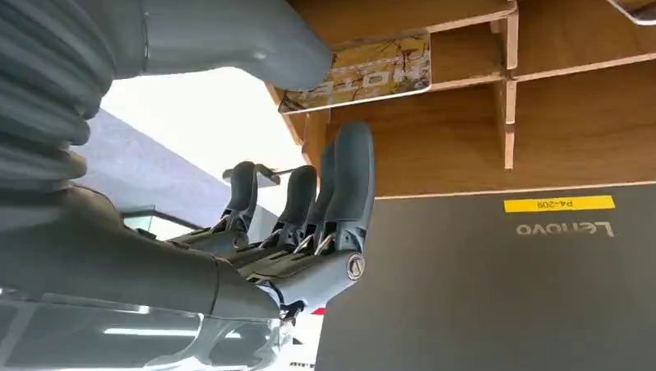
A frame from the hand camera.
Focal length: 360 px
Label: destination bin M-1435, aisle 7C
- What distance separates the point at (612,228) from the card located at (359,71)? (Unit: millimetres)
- 237 millimeters
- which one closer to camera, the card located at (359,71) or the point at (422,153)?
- the card located at (359,71)
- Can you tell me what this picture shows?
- A grey robotic hand with jointed fingers is seen close up beside a dark Lenovo laptop lid and a wooden shelf or rack, with a patterned card near its thumb.
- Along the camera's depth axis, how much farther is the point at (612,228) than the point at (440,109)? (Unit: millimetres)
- 48 millimeters
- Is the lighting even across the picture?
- No, there is a very bright, washed-out patch on the left while other areas are darker.
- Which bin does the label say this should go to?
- The label says it should go to bin M-1435.
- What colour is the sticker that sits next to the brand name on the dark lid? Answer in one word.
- Yellow
